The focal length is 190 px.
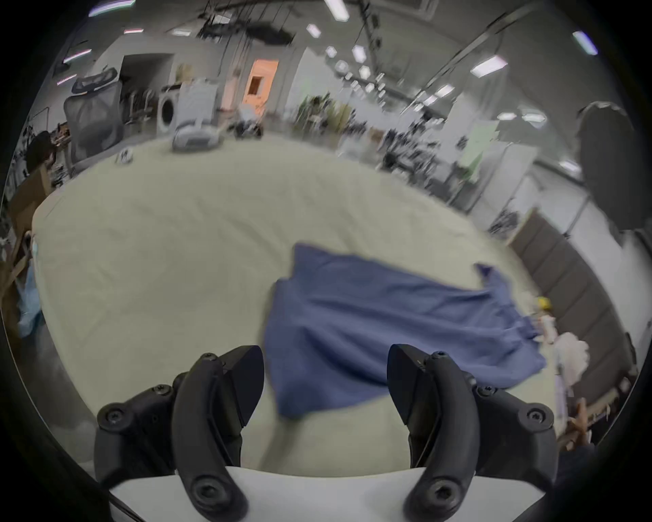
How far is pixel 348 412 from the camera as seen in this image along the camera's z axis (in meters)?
0.135

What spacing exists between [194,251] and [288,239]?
0.435 feet

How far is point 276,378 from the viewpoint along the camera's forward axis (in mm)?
141

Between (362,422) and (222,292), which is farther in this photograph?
(222,292)

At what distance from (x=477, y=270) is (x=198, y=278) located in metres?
0.632

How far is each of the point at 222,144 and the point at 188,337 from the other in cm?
66.7

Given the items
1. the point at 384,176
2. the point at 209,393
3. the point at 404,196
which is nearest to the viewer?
the point at 209,393

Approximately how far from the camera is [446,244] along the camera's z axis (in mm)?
485

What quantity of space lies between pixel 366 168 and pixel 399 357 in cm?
85.6

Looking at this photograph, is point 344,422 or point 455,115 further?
point 455,115

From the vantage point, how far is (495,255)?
0.652 metres

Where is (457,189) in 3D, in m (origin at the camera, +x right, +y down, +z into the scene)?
(2.814, -1.552, 3.322)

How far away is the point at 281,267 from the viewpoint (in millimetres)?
233

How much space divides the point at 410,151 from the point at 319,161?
375.4cm

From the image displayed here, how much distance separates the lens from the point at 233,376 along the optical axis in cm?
7.2

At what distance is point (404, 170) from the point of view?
130.99 inches

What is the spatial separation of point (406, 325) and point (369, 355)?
76mm

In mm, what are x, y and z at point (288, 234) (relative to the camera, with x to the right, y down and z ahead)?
(-57, -41, 284)

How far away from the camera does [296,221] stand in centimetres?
31.6

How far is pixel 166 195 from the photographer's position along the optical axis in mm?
260

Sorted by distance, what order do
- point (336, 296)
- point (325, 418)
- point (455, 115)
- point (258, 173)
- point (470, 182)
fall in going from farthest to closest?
point (455, 115), point (470, 182), point (258, 173), point (336, 296), point (325, 418)

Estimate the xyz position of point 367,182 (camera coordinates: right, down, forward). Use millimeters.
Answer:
(145, -278, 629)

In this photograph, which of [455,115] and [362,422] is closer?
[362,422]
